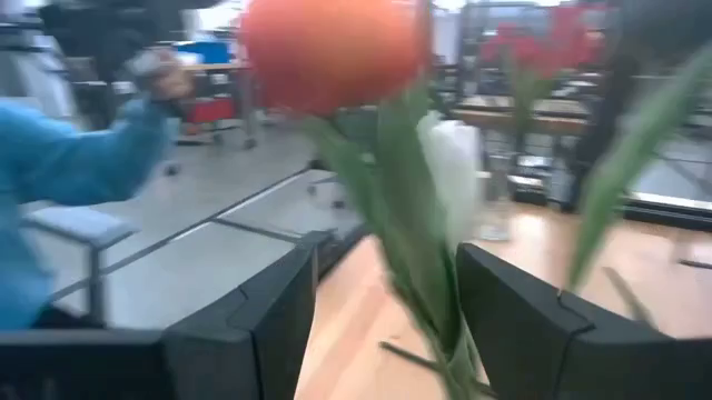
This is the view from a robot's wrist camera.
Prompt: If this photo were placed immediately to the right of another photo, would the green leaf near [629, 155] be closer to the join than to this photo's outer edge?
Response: no

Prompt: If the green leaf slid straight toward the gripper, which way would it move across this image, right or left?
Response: left

